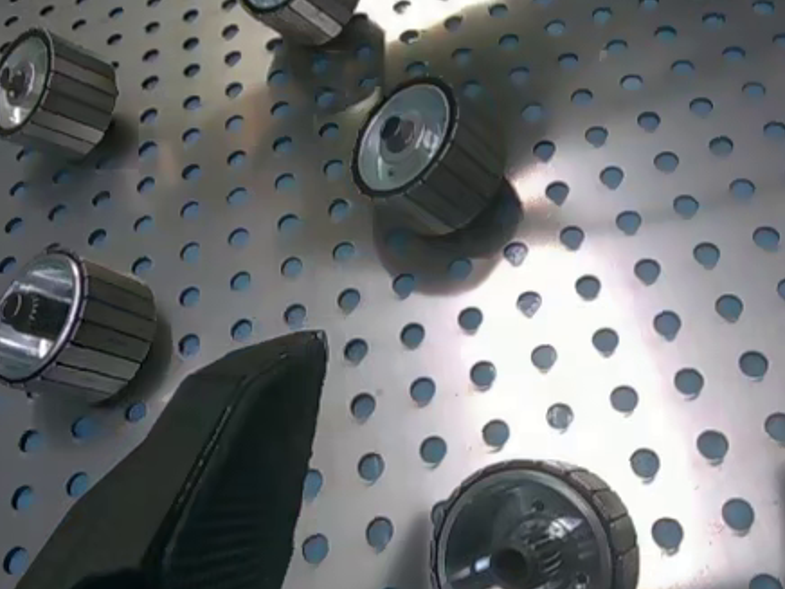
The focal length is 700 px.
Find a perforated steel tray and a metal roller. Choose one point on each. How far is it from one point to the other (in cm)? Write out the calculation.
Perforated steel tray: pixel (771, 130), depth ~ 17.8 cm
Metal roller: pixel (71, 332), depth ~ 15.9 cm
Gap in the image plane ~ 17.6 cm
Depth gap = 17.8 - 15.9 = 1.9 cm
Total distance = sqrt(gap in the image plane**2 + depth gap**2) = sqrt(17.6**2 + 1.9**2) = 17.7 cm
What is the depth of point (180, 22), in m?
0.248
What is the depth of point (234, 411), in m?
0.073
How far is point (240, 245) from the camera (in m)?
0.197
